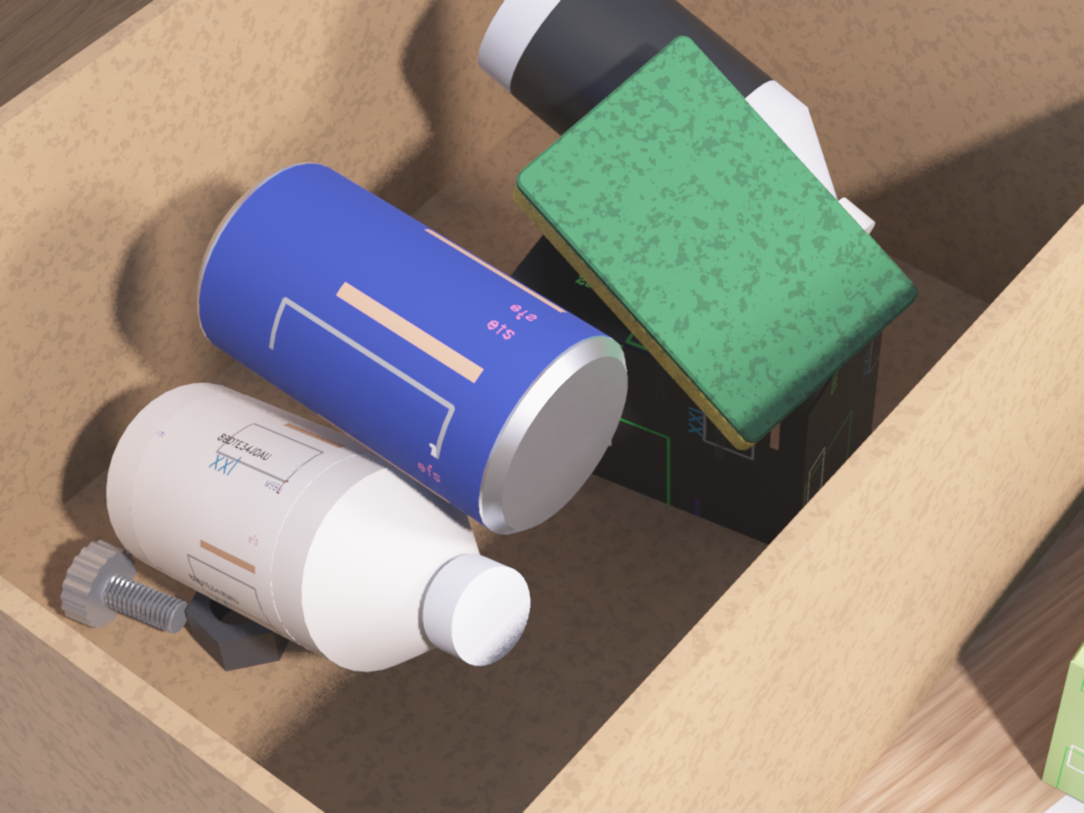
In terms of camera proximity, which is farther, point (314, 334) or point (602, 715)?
point (602, 715)

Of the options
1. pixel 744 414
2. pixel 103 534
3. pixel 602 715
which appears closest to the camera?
pixel 744 414

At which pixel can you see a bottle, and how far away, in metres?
(307,533), 0.637 metres

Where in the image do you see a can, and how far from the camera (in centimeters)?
(412, 345), 61.2 centimeters

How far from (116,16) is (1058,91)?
1.616m

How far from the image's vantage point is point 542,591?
2.463 feet

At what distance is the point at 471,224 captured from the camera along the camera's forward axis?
0.876 meters

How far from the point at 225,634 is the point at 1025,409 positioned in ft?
0.897

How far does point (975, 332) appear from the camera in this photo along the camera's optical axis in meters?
0.595

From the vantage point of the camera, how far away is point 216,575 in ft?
2.208

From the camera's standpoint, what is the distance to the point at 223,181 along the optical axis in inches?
30.45

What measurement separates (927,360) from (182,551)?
29.8 cm

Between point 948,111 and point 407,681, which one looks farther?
point 948,111

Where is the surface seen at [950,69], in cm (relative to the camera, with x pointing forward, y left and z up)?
(77.0, -14.6, 12.1)

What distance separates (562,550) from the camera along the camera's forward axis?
2.501ft

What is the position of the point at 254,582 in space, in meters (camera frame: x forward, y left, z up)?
(0.655, 0.088, -0.054)

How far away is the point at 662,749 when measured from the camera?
535mm

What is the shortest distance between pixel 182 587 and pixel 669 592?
0.171 m

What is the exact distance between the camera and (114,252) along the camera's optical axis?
29.27 inches
